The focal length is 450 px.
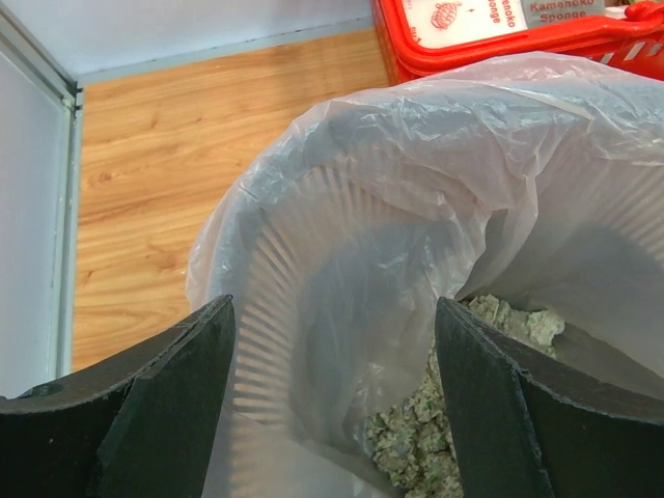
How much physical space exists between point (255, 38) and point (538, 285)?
477 mm

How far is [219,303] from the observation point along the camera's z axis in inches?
5.20

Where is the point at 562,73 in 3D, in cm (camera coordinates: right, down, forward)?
(9.6, -7.3, 18.3)

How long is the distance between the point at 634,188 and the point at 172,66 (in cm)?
56.4

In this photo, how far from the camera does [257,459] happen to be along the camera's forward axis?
16.9cm

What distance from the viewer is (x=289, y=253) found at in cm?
21.1

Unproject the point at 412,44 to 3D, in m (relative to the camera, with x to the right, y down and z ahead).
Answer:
(0.048, -0.123, 0.269)

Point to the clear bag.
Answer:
(513, 156)

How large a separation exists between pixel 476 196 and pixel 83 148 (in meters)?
0.521

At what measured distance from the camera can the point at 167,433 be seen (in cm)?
9.0

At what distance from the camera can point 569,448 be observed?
63 mm

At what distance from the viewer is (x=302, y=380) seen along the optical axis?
0.262 meters

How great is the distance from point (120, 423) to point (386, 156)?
153mm

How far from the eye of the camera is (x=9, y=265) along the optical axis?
47.9cm

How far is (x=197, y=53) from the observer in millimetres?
598

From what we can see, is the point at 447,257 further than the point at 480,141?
Yes

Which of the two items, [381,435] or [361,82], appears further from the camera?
[361,82]

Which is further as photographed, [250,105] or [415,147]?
[250,105]
